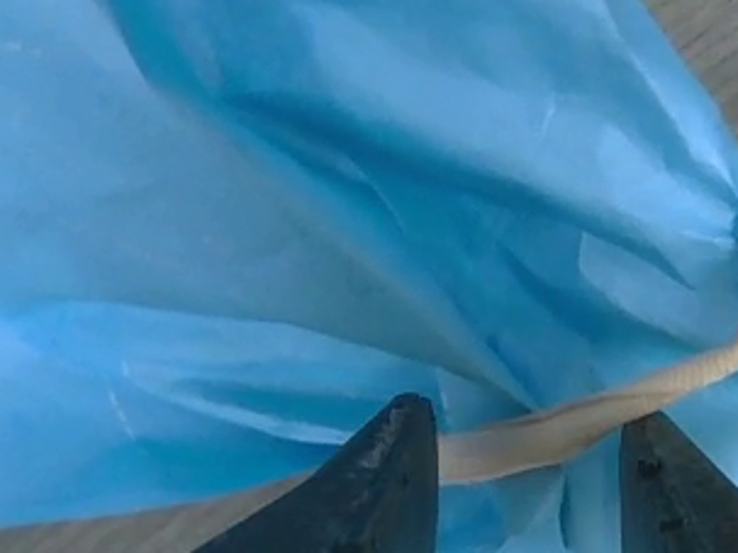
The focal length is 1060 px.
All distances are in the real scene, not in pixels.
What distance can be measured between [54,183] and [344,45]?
0.071m

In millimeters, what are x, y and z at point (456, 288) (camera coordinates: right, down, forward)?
(15, 2, 174)

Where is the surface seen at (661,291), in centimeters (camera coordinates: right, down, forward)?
(4.3, 0.2, 15.1)

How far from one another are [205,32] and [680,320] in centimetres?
9.2

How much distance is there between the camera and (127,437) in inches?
8.62

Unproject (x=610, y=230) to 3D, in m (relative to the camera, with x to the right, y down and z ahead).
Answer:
(0.035, -0.007, 0.151)

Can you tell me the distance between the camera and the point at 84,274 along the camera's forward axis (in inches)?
8.31

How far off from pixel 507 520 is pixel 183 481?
76 millimetres

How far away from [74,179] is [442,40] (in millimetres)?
84

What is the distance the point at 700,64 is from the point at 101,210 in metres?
0.115

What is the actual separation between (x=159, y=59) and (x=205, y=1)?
0.019m

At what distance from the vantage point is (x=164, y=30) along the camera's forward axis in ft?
0.620

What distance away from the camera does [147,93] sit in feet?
0.645

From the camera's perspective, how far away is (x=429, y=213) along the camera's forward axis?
172 millimetres

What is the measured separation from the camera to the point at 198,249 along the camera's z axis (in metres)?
0.203

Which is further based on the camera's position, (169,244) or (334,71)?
(169,244)

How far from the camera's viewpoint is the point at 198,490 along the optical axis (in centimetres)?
21.9

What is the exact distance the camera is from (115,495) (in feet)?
0.733

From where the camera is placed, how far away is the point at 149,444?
0.219 metres
